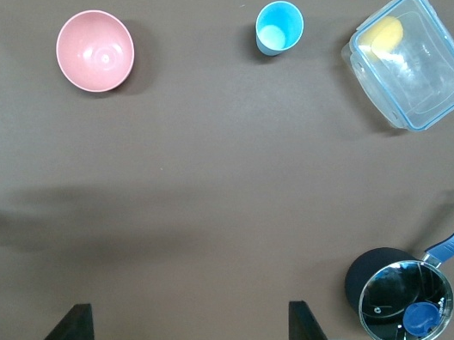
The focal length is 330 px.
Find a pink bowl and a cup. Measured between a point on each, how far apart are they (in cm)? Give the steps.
Pink bowl: at (95, 46), depth ≈ 59.8 cm
Cup: at (279, 21), depth ≈ 58.0 cm
Offset across the image ≈ 33.3 cm
Depth offset = 59.8 - 58.0 = 1.8 cm
Distance = √(offset across the image² + depth offset²) = √(33.3² + 1.8²) = 33.3 cm
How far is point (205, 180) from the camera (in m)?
0.649
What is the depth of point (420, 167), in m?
0.640
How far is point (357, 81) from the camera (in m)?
0.618
